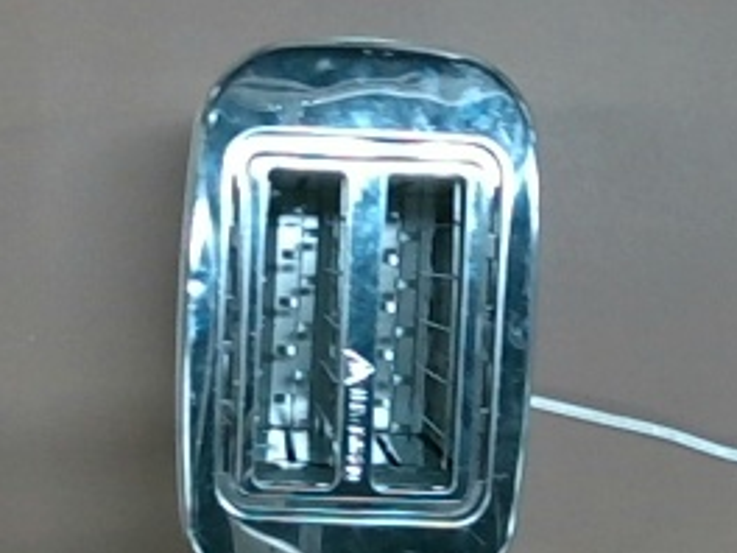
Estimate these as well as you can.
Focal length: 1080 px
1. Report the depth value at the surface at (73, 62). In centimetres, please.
approximately 63.2 centimetres
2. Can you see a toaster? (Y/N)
Y
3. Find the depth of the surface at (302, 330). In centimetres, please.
approximately 58.3 centimetres
